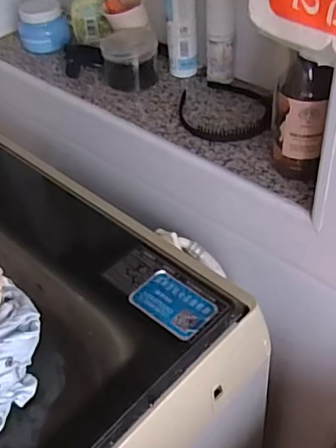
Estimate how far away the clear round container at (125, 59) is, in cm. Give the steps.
Edges: (128, 28), (128, 92)
Physical size ≈ 9.5 cm
Size in the image = 92 - 28 = 64 px
Focal length ≈ 540 px
Distance from the camera = focal length * physical size / size in the image = 540 * 9.5 / 64 = 80.2 cm
